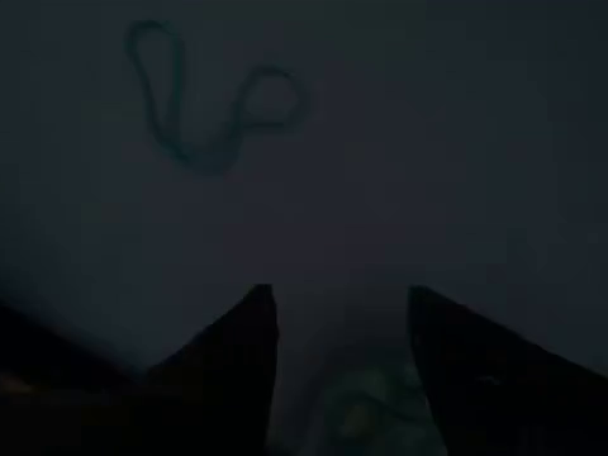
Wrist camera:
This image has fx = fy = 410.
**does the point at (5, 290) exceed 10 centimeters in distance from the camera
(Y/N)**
Y.

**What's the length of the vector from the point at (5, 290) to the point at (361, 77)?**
~21.8 centimeters.

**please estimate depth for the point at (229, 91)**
~21.0 centimeters.

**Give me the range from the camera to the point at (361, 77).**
~21.0 centimeters.

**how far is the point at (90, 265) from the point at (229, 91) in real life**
~11.7 centimeters.

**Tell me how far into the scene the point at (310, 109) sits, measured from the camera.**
~21.1 centimeters.

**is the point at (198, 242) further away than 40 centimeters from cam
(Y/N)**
N.

